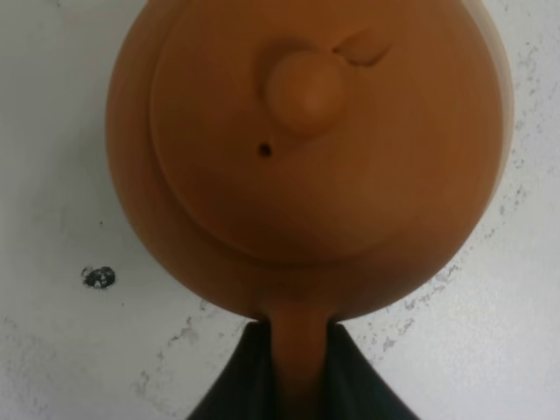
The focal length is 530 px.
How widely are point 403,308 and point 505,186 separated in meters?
0.051

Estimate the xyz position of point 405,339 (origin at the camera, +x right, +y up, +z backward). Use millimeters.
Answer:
(43, -44, -178)

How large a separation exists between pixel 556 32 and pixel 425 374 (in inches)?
4.52

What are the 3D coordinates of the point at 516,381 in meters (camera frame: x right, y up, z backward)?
(0.078, -0.057, -0.175)

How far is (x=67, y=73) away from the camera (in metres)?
0.171

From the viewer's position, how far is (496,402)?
177mm

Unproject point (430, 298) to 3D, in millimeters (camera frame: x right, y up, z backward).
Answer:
(51, -30, -177)

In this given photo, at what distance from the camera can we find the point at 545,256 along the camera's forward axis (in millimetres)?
171

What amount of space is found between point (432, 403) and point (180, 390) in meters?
0.084

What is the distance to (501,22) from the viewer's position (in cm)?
16.4

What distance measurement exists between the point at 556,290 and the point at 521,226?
0.077 ft

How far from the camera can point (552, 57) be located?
0.163m

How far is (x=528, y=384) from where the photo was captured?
0.574 ft

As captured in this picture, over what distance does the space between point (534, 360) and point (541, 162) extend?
0.210 ft

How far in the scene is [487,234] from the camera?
0.173 m

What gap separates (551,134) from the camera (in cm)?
16.6

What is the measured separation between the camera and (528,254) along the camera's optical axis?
0.171m

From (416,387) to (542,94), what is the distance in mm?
102
